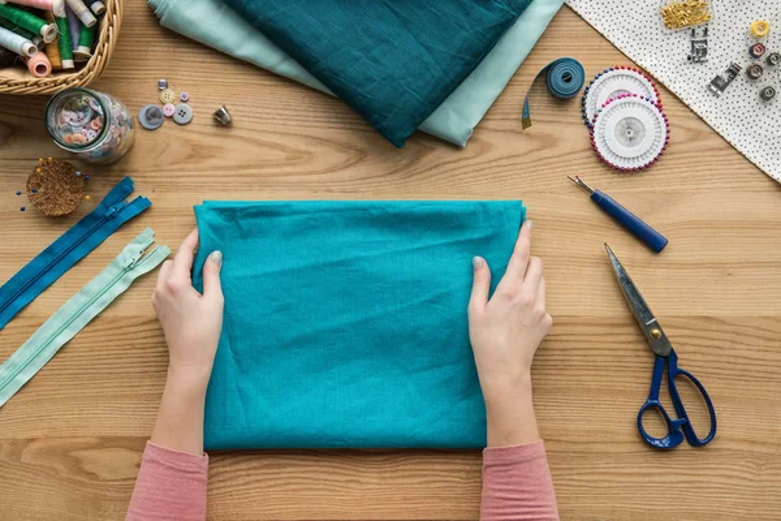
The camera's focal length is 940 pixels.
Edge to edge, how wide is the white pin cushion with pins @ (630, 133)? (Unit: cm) approx. 9.0 cm
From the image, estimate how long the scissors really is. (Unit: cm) approx. 24.1 cm
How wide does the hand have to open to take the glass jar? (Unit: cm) approx. 7.2 cm
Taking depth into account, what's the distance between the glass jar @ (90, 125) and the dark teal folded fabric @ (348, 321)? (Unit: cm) approx. 34.6 cm
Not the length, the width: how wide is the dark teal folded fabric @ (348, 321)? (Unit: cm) approx. 32.6 cm
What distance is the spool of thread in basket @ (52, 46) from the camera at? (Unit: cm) approx. 100.2 cm
